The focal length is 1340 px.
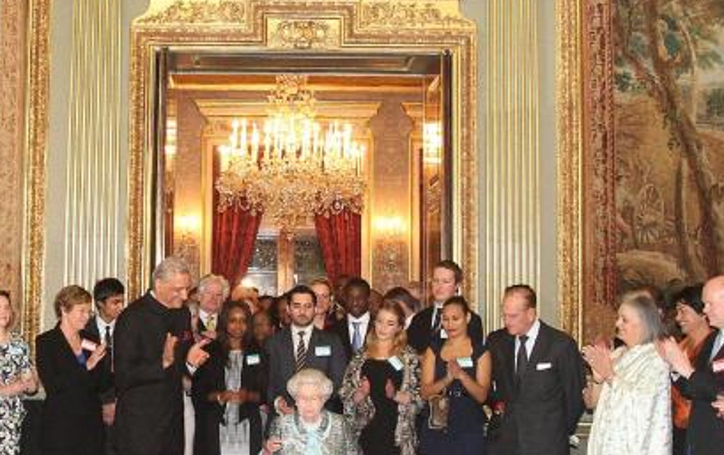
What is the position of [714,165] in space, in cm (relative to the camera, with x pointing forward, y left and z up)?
(989, -258, 45)

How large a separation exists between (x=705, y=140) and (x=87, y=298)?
471cm

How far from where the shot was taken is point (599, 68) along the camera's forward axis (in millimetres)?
9909

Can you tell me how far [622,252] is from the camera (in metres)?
9.75

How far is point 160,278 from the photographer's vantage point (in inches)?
303

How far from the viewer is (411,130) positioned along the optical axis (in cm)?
1581

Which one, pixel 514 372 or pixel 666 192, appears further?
pixel 666 192

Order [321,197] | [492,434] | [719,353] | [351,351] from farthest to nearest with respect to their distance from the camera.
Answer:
[321,197]
[351,351]
[492,434]
[719,353]

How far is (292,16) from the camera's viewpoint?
388 inches

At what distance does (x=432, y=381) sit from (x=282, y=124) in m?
6.38

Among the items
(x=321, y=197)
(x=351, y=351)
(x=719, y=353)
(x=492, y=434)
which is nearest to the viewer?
(x=719, y=353)

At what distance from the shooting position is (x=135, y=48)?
32.0 ft

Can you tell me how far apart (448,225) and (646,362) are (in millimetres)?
3221

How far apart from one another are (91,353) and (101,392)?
0.28 meters

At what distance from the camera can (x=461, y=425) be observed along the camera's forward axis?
7.92 m

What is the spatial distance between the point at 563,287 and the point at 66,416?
12.3ft

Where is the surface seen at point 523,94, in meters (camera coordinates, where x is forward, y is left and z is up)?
(9.80, -1.17, 0.97)

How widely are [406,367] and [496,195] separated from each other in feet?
7.18

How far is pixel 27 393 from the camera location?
25.7ft

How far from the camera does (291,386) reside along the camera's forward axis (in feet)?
21.7

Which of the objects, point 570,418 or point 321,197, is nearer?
point 570,418

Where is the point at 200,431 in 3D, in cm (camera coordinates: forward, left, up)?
(862, 104, -132)

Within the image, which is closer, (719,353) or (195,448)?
(719,353)
